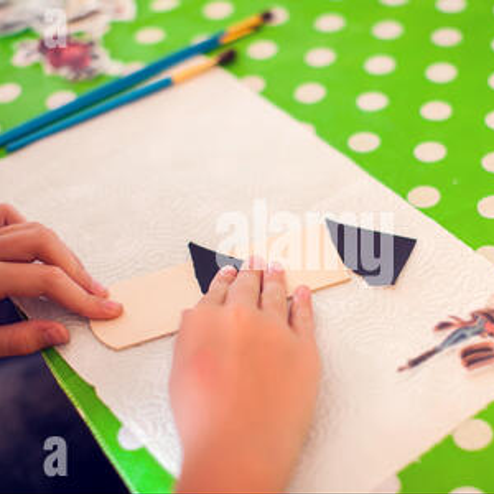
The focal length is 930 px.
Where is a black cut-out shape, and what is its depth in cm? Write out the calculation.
Position in the image: (371, 252)
Edge pixels: (328, 231), (404, 265)
Size in pixels = sqrt((404 - 328)^2 + (265 - 231)^2) = 83 px
True size ≈ 3.7 cm
Depth = focal length * true size / size in pixels = 930 * 3.7 / 83 = 41.5 cm
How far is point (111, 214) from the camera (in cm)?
44.0
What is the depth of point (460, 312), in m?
0.39
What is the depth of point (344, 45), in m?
0.51
